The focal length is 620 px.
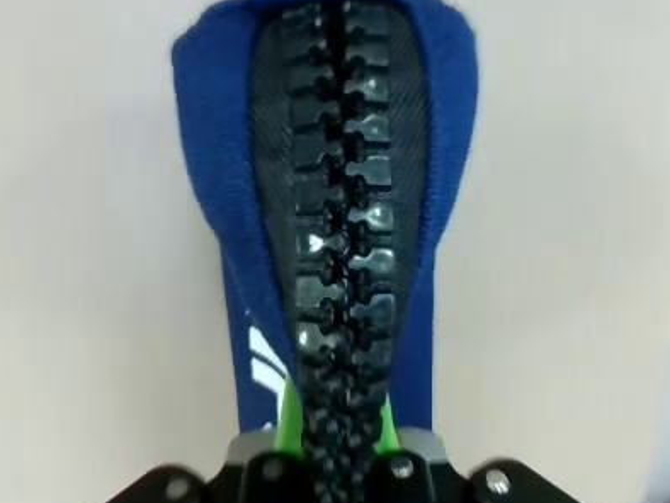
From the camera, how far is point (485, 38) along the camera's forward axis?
0.896 feet

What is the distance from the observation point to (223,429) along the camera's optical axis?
308 millimetres

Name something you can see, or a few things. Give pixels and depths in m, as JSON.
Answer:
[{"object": "pouch", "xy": [330, 135], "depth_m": 0.103}]

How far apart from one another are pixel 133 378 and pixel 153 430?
3.2 cm

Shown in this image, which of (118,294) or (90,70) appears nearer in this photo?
(90,70)

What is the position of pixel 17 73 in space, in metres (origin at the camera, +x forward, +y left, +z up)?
(0.242, 0.141, 0.078)

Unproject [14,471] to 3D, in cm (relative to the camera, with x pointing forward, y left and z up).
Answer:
(29.6, 17.5, -12.6)

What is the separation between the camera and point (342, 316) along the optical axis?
102mm

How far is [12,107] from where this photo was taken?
246mm

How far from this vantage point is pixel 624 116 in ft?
0.97

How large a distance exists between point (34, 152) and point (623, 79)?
0.29 metres

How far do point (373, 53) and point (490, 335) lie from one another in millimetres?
241

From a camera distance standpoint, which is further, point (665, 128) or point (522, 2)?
point (665, 128)

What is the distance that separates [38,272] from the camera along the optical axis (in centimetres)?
26.9

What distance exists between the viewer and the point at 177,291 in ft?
0.93

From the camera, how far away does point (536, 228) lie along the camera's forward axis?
0.31 meters

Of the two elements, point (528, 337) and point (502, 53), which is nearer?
point (502, 53)

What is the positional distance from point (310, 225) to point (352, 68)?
2.9 centimetres
